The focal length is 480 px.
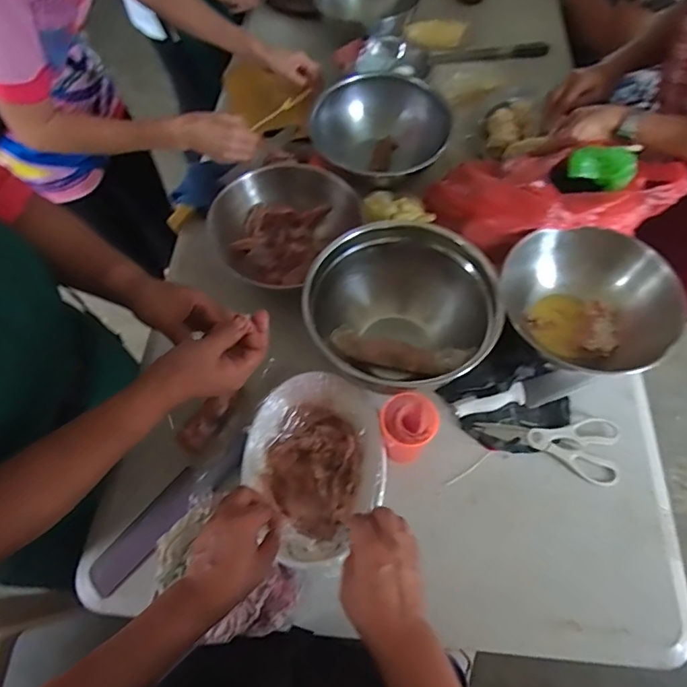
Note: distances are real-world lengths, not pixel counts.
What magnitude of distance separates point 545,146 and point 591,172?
0.104 m

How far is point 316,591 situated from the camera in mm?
592

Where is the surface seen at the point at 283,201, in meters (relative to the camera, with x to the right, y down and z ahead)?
(-0.101, -0.241, 0.815)

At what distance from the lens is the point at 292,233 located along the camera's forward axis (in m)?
0.827

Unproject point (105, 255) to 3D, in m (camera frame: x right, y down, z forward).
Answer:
(-0.285, -0.105, 0.578)

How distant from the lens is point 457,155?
0.895 meters

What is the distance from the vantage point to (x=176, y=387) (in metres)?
0.456

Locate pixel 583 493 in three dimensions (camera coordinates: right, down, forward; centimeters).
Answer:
(31.5, 19.6, 63.9)

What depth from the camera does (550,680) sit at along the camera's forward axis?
3.970 feet

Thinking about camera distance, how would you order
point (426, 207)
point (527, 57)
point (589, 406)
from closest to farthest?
1. point (589, 406)
2. point (426, 207)
3. point (527, 57)

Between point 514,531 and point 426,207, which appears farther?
point 426,207

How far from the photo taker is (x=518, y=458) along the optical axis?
0.663m

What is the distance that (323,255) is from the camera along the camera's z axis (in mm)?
665

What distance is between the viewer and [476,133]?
3.049ft

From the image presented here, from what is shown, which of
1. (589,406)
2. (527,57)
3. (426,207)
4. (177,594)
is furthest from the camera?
(527,57)

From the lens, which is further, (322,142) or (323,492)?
(322,142)

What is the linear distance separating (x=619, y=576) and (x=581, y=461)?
140mm

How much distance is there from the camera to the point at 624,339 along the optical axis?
2.318 feet

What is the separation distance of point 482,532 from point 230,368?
1.311 feet

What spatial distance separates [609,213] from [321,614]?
26.52 inches

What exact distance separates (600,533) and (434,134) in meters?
0.673

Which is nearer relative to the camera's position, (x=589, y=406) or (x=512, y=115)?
(x=589, y=406)

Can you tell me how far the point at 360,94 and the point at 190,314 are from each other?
1.904 ft
